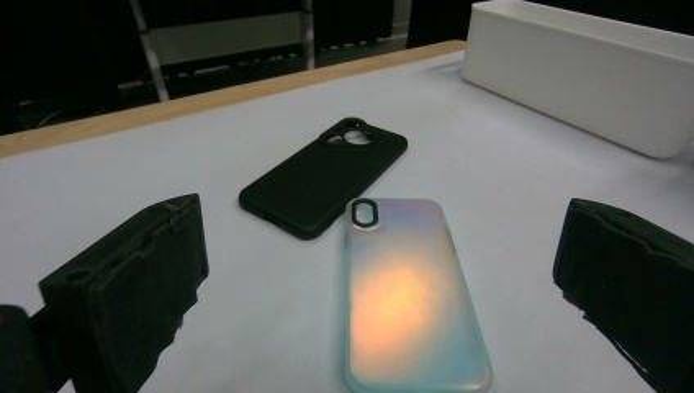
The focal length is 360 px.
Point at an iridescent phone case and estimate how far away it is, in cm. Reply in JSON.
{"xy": [414, 351], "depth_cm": 18.6}
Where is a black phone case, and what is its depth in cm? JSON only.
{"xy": [300, 195], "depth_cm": 27.8}
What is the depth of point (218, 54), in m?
1.652
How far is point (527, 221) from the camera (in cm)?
27.9
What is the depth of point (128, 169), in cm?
31.1
